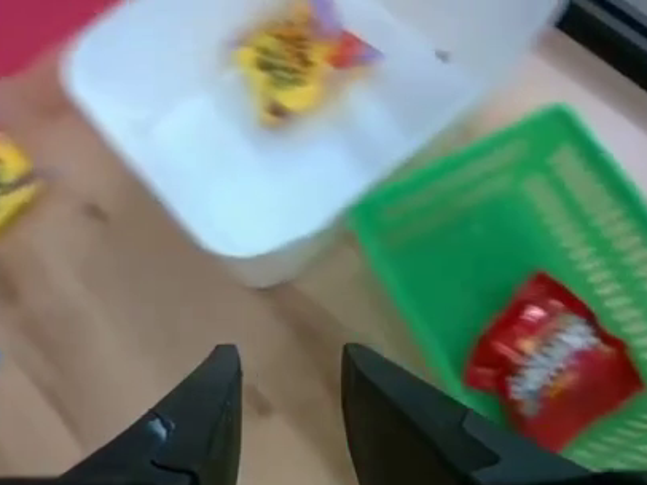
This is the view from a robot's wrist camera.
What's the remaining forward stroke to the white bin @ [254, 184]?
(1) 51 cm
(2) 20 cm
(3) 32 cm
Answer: 2
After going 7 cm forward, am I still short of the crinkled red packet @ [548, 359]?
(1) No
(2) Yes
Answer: 2
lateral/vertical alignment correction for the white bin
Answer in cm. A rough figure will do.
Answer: Left by 1 cm, up by 1 cm.
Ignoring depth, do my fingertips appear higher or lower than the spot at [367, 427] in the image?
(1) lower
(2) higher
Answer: 2
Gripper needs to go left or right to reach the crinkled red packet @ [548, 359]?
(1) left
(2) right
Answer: 2
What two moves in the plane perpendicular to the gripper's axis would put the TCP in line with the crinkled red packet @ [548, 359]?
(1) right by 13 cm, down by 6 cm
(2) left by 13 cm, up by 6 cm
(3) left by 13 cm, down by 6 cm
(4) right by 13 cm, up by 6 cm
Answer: 1
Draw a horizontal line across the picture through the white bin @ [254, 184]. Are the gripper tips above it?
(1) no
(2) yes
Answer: 1
